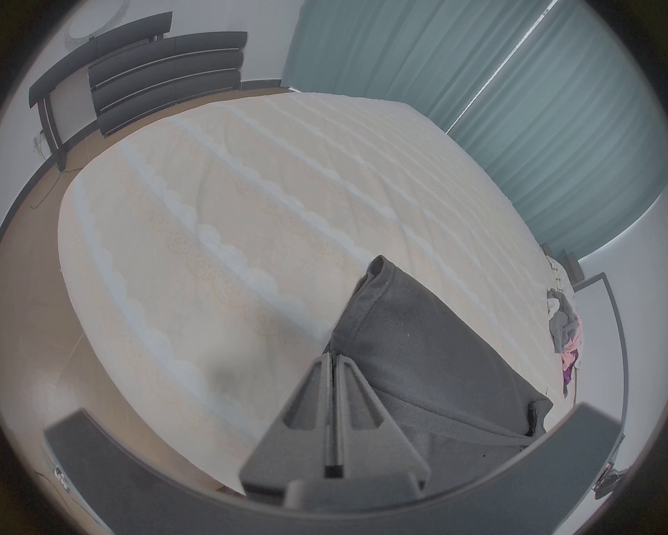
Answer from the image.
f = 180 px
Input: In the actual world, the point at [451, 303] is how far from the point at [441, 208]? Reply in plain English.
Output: Straight-line distance, the point at [451, 303] to the point at [441, 208]: 0.182 metres.
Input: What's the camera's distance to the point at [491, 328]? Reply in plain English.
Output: From the viewpoint of this photo, the point at [491, 328] is 0.204 metres away.
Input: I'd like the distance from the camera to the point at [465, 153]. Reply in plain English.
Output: The point at [465, 153] lies at roughly 0.789 metres from the camera.
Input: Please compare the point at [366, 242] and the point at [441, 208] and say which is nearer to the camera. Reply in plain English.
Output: Between the point at [366, 242] and the point at [441, 208], the lens is nearest to the point at [366, 242].
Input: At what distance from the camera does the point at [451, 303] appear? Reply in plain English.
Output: The distance between the lens and the point at [451, 303] is 0.189 metres.
